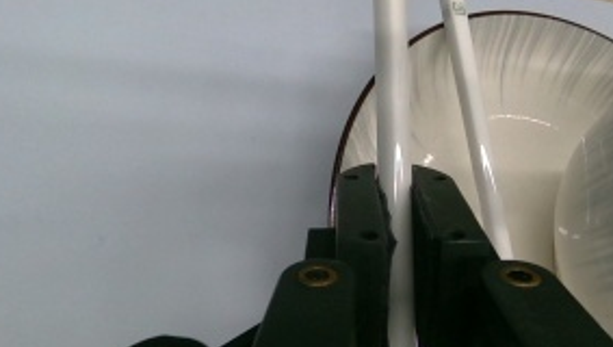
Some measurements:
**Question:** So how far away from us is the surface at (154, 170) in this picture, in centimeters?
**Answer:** About 15.4 centimeters

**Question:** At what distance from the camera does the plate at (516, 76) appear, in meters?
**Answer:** About 0.184 meters

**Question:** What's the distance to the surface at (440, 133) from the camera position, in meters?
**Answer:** About 0.172 meters

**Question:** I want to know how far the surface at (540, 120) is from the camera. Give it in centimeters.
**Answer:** About 18.6 centimeters

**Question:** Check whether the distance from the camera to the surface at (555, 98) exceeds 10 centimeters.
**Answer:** Yes

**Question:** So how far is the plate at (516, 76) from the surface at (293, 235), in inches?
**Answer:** About 4.4 inches

